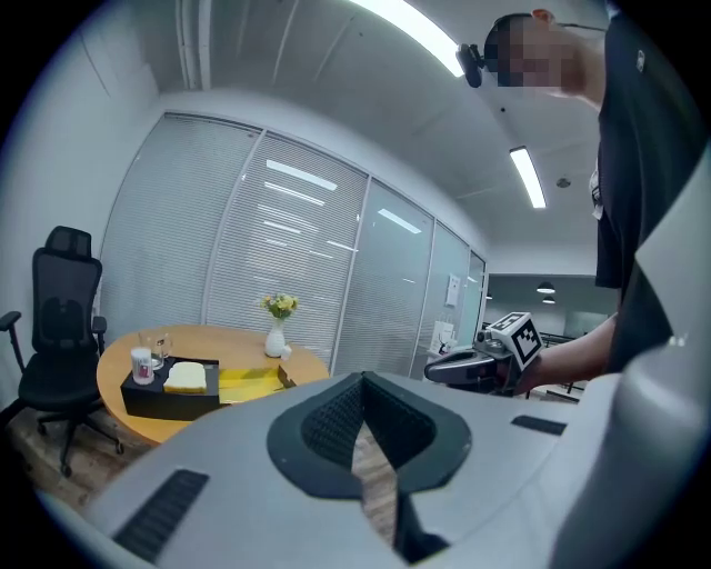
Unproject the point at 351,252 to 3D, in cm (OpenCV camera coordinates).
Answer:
(-5.3, -30.8, 151.9)

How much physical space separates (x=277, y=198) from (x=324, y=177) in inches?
19.19

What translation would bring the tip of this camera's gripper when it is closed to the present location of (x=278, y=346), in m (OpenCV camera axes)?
(-0.404, 0.247, 0.659)

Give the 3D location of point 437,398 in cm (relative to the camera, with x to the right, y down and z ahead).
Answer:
(3.9, 5.4, 6.8)

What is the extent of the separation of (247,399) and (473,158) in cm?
364.0

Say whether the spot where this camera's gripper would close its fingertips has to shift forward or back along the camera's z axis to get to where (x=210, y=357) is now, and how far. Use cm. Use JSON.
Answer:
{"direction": "forward", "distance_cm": 44.5}

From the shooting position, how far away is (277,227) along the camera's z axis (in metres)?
1.198

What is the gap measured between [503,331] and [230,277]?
1.432m

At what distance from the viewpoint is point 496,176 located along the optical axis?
2.117m

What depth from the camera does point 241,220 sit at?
1.063 meters

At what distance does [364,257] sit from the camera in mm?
1589

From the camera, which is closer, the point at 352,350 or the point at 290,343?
the point at 290,343

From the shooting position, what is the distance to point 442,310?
2.272 metres

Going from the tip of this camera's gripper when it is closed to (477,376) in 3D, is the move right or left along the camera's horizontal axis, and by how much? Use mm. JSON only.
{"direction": "right", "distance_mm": 174}

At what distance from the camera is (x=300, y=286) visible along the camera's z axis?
1309mm

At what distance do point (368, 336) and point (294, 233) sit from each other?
1.173m

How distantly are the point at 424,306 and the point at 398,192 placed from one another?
56.24 inches

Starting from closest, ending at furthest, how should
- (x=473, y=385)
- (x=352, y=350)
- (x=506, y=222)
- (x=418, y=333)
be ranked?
(x=473, y=385)
(x=352, y=350)
(x=418, y=333)
(x=506, y=222)

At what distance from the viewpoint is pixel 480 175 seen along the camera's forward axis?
2.232 meters

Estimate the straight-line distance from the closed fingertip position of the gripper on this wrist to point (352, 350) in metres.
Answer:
1.571

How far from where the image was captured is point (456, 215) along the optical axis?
2.448 m

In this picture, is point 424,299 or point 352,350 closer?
point 352,350

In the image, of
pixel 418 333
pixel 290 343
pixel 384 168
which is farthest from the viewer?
pixel 418 333

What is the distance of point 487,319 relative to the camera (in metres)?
3.109

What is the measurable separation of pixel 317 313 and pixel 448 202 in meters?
2.570

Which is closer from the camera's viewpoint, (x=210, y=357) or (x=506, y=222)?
(x=210, y=357)

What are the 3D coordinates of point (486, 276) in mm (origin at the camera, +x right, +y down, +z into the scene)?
(2795, -220, 3121)
